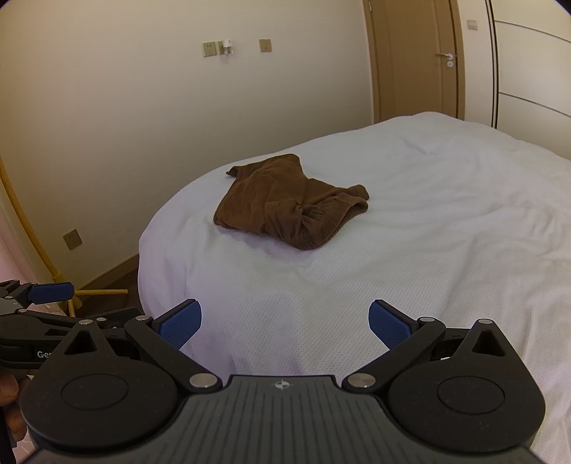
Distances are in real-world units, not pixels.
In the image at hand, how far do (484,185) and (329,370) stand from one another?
17.10 inches

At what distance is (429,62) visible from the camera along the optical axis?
1.682 metres

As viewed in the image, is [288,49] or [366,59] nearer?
[288,49]

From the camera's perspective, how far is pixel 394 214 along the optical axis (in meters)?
0.344

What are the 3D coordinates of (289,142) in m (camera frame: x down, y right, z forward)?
(-0.773, 0.027, 1.911)

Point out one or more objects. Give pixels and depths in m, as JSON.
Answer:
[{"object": "crumpled brown garment", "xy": [293, 207], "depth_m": 0.319}, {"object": "white bed", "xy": [410, 250], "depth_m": 0.270}]

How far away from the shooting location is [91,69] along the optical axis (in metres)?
0.846

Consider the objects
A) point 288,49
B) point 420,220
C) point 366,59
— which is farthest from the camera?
point 366,59

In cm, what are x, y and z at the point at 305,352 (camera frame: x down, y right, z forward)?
(8.5, 1.5, 19.7)

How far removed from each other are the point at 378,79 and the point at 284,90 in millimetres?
1215

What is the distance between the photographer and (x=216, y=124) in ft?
4.852

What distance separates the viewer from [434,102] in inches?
73.60

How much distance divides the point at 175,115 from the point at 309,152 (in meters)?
1.069

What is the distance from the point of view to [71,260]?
3.926ft

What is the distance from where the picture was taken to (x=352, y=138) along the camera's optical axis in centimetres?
70.8

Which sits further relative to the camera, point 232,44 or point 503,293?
point 232,44

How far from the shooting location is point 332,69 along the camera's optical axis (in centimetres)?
185.6

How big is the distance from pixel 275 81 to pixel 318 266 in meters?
1.753
